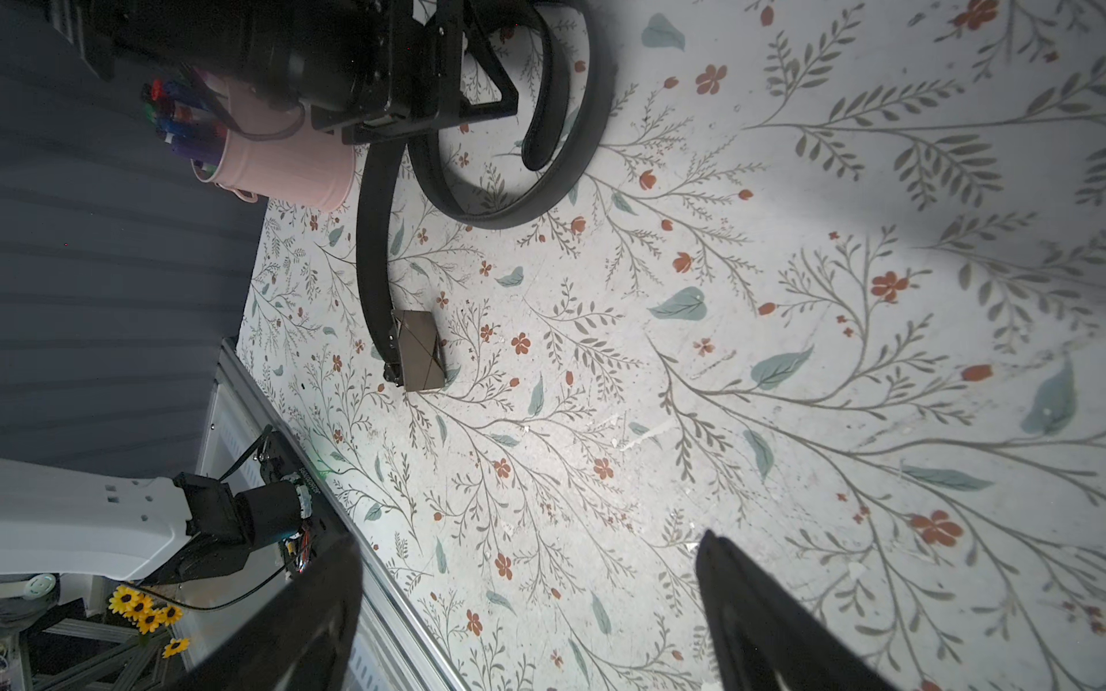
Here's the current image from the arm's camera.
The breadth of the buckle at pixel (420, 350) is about 3.7 cm.
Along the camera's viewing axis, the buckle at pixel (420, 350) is 33.7 cm out.
